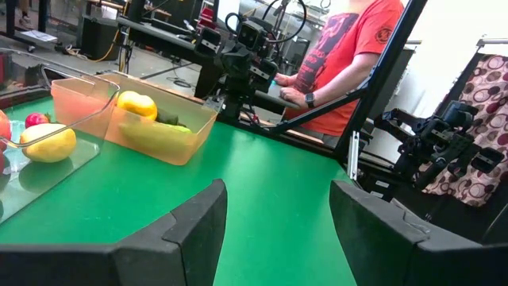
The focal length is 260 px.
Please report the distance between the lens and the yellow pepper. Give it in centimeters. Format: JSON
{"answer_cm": 47.2}
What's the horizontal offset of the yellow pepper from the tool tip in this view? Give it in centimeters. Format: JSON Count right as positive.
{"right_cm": -23.2}
